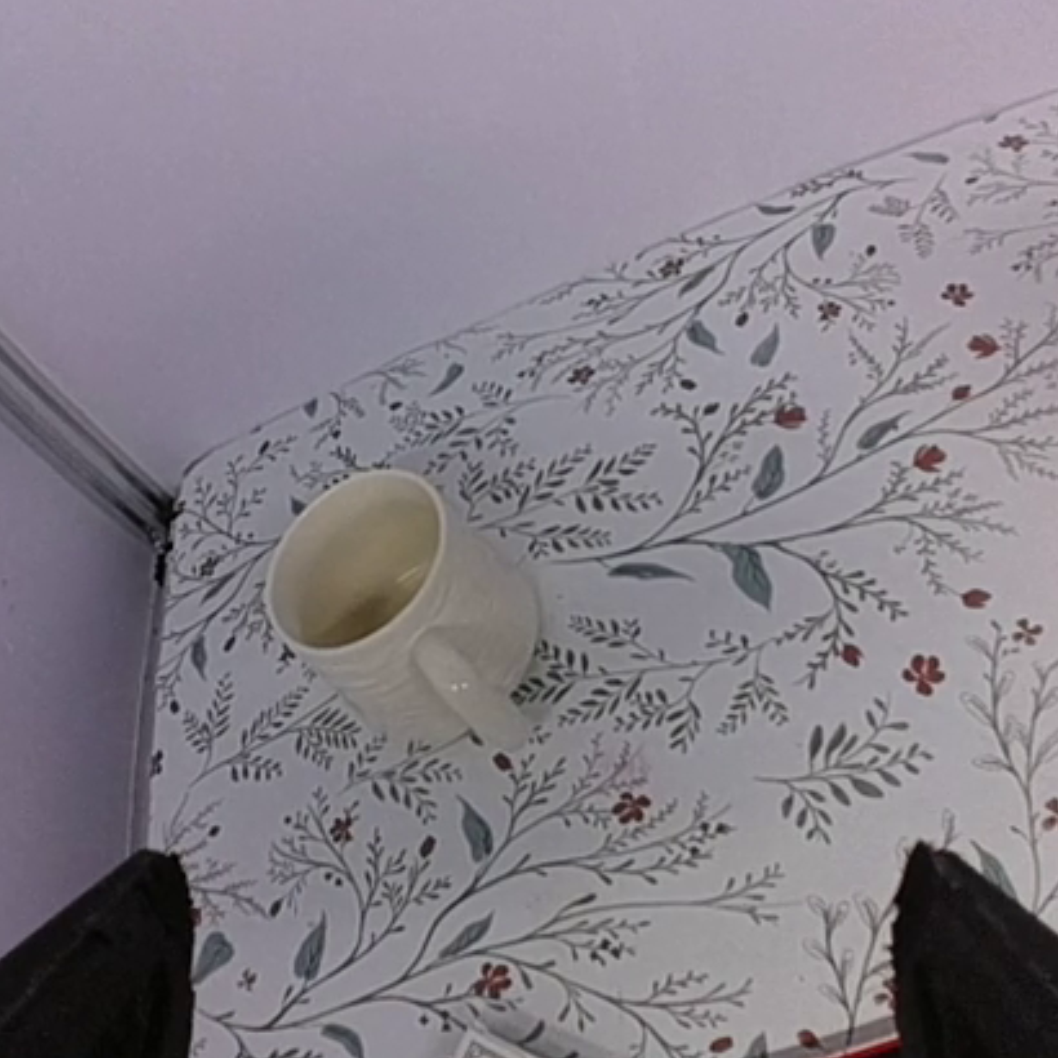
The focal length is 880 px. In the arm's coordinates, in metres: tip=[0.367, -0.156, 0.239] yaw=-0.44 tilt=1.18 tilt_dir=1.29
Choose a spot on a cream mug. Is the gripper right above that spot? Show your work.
Cream mug: at (383, 553)
Going straight down, the gripper lands at: (781, 1015)
Gap right in the picture ≈ -0.155 m
Gap up in the picture ≈ 0.211 m
Picture right, in the arm's axes = (cos(yaw), sin(yaw)) = (cos(-0.44), sin(-0.44)) = (0.905, -0.426)
Picture up, in the arm's axes = (-sin(yaw), cos(yaw)) = (0.426, 0.905)
Move = gap right × picture right + gap up × picture up = -0.155 × (0.905, -0.426) + 0.211 × (0.426, 0.905) = (-0.050, 0.257) m
Goal = tip + move = (0.367, -0.156) + (-0.050, 0.257) = (0.317, 0.101) m
Distance to move = √((-0.050)² + 0.257²) = 0.262 m
Lined up (within 0.02 m)? 0.262 ≥ 0.02, so no
